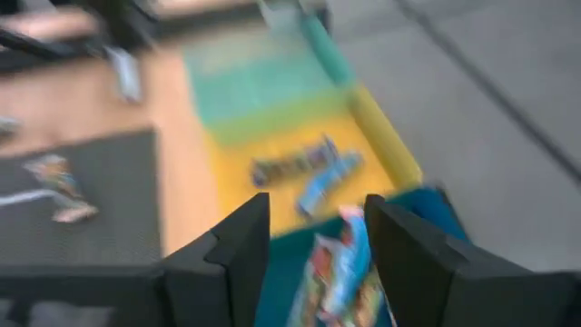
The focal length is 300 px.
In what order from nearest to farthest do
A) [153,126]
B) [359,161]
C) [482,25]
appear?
[359,161]
[153,126]
[482,25]

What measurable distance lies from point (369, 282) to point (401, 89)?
5.153 feet

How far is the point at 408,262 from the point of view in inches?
2.95

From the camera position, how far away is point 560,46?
1862mm

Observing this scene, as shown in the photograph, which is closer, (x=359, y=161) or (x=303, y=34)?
(x=359, y=161)

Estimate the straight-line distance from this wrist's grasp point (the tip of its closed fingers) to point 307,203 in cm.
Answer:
28.7

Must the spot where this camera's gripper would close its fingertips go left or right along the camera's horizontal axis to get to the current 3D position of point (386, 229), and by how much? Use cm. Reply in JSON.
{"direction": "right", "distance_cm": 1.8}

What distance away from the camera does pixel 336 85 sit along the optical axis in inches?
17.76

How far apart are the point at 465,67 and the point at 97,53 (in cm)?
191.8

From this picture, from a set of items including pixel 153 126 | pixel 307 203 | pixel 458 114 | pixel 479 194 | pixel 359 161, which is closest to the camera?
pixel 307 203

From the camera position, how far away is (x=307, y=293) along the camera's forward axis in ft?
1.107

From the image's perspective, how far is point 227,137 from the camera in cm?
44.1

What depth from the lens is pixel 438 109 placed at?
161.6cm

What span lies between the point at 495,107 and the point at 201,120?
5.600 feet

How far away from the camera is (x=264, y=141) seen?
475 mm

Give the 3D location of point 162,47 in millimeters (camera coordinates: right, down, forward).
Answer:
(-264, -234, 596)

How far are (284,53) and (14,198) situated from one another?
19.58 inches

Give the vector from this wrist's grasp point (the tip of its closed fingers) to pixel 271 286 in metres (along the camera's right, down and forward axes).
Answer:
(-0.035, 0.133, 0.252)

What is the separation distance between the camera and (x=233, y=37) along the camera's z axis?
0.606 m

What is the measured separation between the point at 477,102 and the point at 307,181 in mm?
1614

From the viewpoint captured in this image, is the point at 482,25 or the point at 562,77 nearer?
the point at 562,77

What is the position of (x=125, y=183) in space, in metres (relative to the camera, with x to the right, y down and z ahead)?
(-0.248, 0.032, 0.438)

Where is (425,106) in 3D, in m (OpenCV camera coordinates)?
(0.740, -0.310, 1.626)

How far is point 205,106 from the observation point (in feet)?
1.688

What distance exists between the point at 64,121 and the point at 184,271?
23.06 inches

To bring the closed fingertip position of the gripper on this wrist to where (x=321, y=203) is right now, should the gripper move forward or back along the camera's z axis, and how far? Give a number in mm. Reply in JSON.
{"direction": "forward", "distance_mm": 302}

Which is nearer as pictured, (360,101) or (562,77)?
(360,101)
